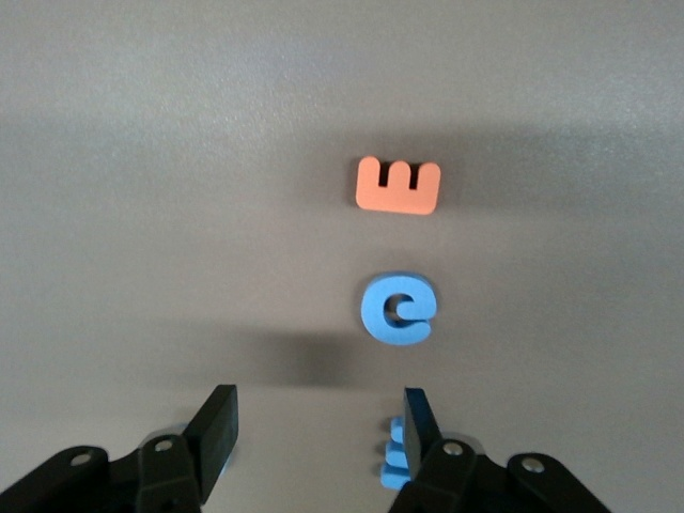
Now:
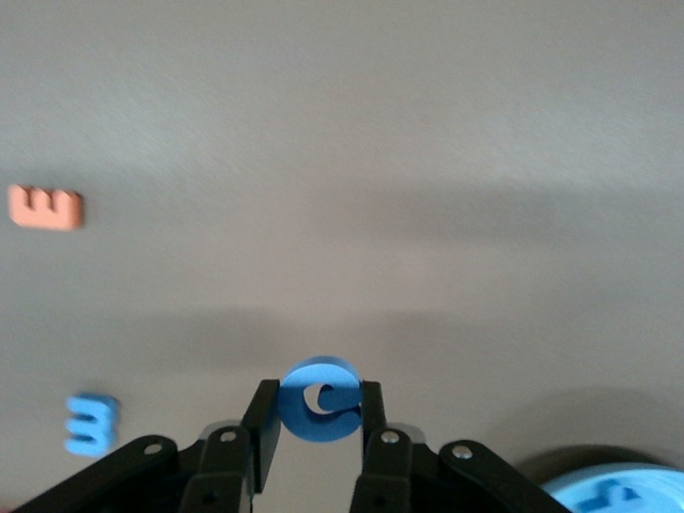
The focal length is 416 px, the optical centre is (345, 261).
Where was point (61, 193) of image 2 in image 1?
[427, 165]
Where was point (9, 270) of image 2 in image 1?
[331, 269]
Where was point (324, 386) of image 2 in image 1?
moved
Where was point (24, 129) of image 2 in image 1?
[375, 78]
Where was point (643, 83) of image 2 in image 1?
out of view
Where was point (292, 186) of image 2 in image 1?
out of view
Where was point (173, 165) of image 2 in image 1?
[574, 121]
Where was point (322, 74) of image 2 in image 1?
out of view
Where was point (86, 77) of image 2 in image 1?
out of view
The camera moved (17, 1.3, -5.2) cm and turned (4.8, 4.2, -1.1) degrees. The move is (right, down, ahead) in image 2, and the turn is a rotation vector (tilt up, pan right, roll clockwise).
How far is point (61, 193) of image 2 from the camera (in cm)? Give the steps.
In image 1: (427, 165)
Lens distortion: small
With the camera's turn undone = (427, 165) rotated by (-4.8, -4.2, 1.1) degrees = (396, 203)
Parallax in x = 396 - 61 = 335 px
Pixels from centre = 396 - 345 = 51 px
Depth = (focal length · move right - pixels from centre · move ahead) / parallax = (416 · 17 - 51 · (-5.2)) / 335 = (7072 - (-265.2)) / 335 = 7337.2 / 335 = 21.9 cm
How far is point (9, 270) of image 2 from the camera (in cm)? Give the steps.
In image 1: (331, 269)
Lens distortion: small
With the camera's turn undone = (331, 269) rotated by (-4.8, -4.2, 1.1) degrees = (300, 304)
Parallax in x = 300 - 9 = 291 px
Pixels from centre = 300 - 345 = -45 px
Depth = (focal length · move right - pixels from centre · move ahead) / parallax = (416 · 17 - (-45) · (-5.2)) / 291 = (7072 - 234) / 291 = 6838 / 291 = 23.5 cm
